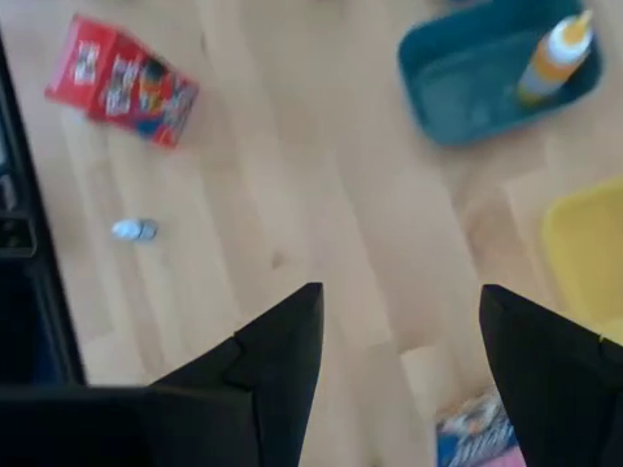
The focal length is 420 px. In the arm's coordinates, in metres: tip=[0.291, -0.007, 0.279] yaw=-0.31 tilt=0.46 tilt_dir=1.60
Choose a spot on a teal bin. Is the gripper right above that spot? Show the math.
Teal bin: at (465, 52)
Going straight down, the gripper lands at: (429, 274)
Offset right in the picture: about 0.035 m
Offset up in the picture: about 0.211 m
Picture right, in the arm's axes = (cos(yaw), sin(yaw)) = (cos(-0.31), sin(-0.31)) = (0.952, -0.305)
Picture up, in the arm's axes = (-sin(yaw), cos(yaw)) = (0.305, 0.952)
Move = offset right * picture right + offset up * picture up = 0.035 * (0.952, -0.305) + 0.211 * (0.305, 0.952) = (0.098, 0.190) m
Goal = tip + move = (0.291, -0.007) + (0.098, 0.190) = (0.389, 0.183) m
Distance to move = sqrt(0.098^2 + 0.190^2) = 0.214 m
Lined up (within 0.02 m)? 0.214 >= 0.02, so no
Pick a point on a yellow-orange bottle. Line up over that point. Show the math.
Yellow-orange bottle: at (563, 49)
Going straight down, the gripper lands at: (429, 274)
Offset right in the picture: about 0.098 m
Offset up in the picture: about 0.163 m
Picture right, in the arm's axes = (cos(yaw), sin(yaw)) = (cos(-0.31), sin(-0.31)) = (0.952, -0.305)
Picture up, in the arm's axes = (-sin(yaw), cos(yaw)) = (0.305, 0.952)
Move = offset right * picture right + offset up * picture up = 0.098 * (0.952, -0.305) + 0.163 * (0.305, 0.952) = (0.143, 0.125) m
Goal = tip + move = (0.291, -0.007) + (0.143, 0.125) = (0.434, 0.118) m
Distance to move = sqrt(0.143^2 + 0.125^2) = 0.190 m
Lined up before the move (within 0.02 m)? 0.190 >= 0.02, so no
